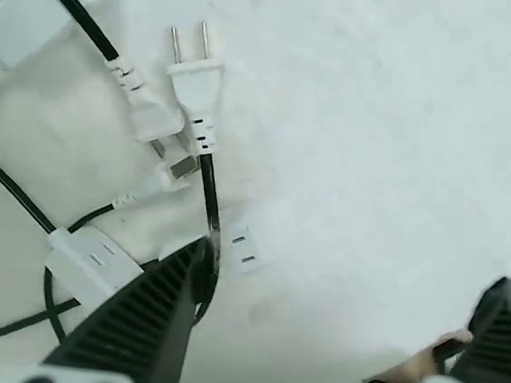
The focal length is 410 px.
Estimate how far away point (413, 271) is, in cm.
21.7
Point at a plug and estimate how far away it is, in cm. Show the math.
Location: (197, 77)
Edges: (174, 88), (220, 88)
Size in pixels = 220 − 174 = 46 px
Real size ≈ 2.1 cm
Depth = focal length × real size / size in pixels = 410 × 2.1 / 46 = 18.7 cm
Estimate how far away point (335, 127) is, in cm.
18.6
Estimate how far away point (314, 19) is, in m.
0.167
